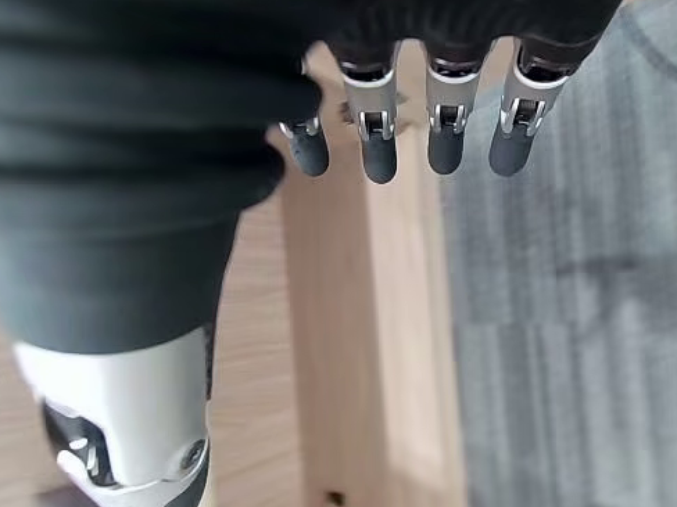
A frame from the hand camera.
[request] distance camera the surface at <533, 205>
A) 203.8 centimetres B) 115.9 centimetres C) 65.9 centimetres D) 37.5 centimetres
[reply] C)
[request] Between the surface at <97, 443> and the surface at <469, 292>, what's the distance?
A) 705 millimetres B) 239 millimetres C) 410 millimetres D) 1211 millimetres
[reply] A)
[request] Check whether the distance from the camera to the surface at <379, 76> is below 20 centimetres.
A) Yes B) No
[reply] A)
